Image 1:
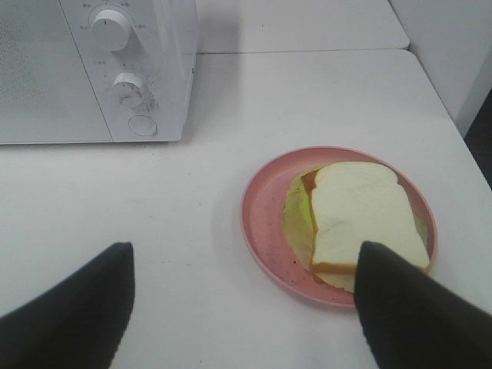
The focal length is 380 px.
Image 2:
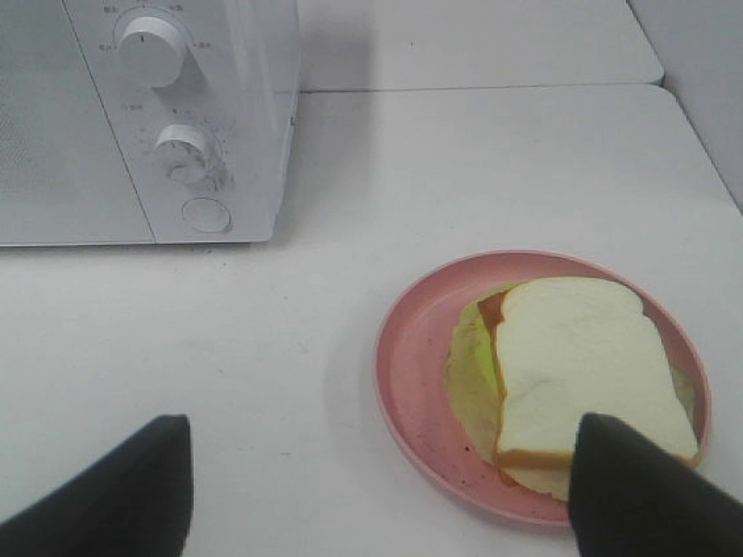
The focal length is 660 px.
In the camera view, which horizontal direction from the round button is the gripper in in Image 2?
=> Right
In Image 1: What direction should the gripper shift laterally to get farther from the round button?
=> Right
